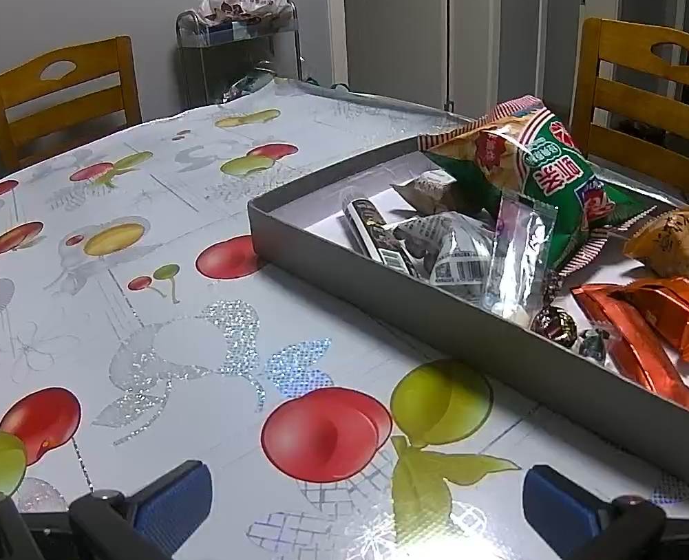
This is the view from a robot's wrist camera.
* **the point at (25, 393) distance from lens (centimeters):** 24
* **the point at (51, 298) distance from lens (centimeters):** 33
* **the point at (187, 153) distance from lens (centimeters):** 56
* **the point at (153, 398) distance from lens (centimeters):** 24
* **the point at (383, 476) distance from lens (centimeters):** 19
